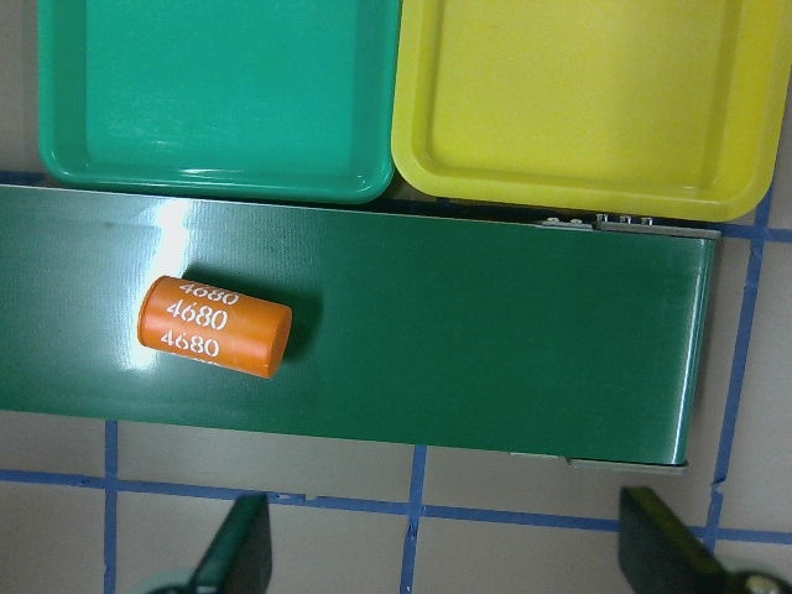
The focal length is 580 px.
If this photo were cropped to just its left half, would most of the green tray at (249,98) survive the crop?
Yes.

Suppose the image were accidentally flipped top-to-bottom. On which side of centre would the green tray at (249,98) then be, left or right?
Left.

If you stood in front of the camera facing into its lens, which hand would be on the side of the yellow tray at (611,105): left or right?
Left.

